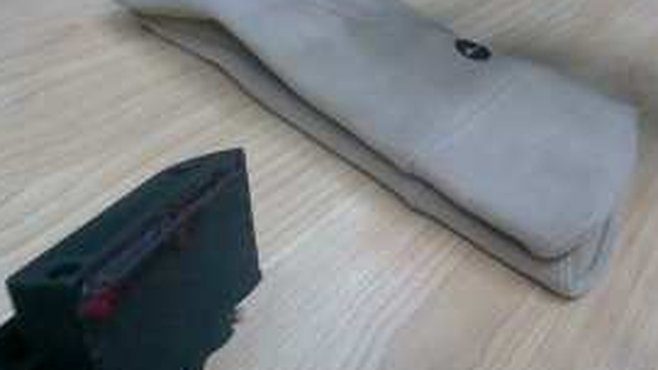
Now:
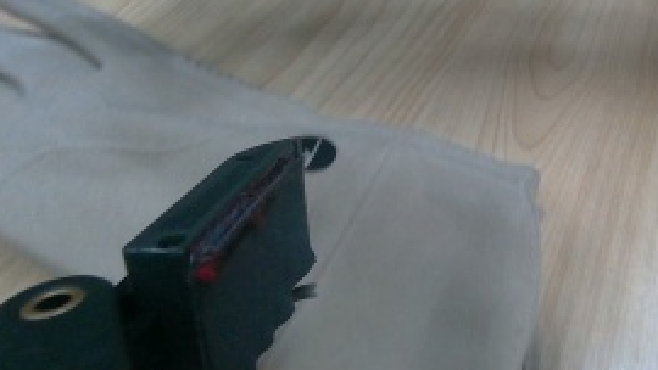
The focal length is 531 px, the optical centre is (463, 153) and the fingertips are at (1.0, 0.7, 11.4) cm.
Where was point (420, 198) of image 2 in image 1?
[547, 99]
